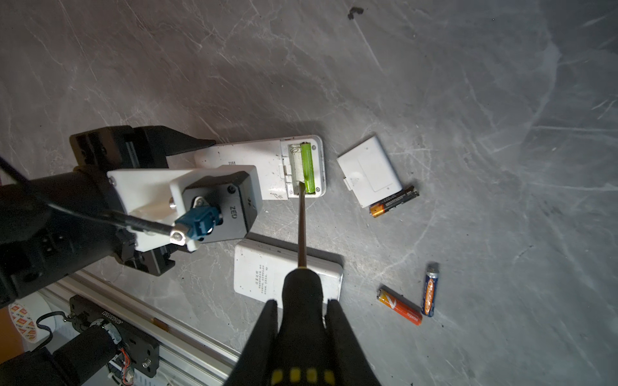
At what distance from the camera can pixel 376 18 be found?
0.574ft

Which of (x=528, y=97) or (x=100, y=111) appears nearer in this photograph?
(x=528, y=97)

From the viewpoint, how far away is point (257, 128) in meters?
0.225

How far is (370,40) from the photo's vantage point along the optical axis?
7.05 inches

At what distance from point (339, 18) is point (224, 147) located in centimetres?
14.9

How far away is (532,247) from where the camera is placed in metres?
0.173

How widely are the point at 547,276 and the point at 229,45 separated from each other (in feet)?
1.108

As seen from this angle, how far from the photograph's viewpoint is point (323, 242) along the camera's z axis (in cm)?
22.7

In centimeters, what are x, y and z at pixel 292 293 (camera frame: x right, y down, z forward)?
(-0.4, 4.0, 8.6)

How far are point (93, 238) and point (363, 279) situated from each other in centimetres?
21.8

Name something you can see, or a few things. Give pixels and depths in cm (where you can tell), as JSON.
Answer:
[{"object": "white battery cover", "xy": [369, 170], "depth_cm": 19.4}, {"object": "white printed cylinder", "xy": [294, 164], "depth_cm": 20.1}, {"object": "black-handled screwdriver", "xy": [301, 287]}]

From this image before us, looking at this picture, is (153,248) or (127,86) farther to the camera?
(127,86)

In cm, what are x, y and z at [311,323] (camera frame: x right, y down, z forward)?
(0.3, 4.3, 7.4)

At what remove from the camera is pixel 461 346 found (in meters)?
0.204

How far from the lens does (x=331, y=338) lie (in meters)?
0.073

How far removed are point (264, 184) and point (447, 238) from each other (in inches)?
6.79

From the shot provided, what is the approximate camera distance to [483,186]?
17.5 centimetres

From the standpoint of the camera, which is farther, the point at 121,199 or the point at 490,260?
the point at 490,260
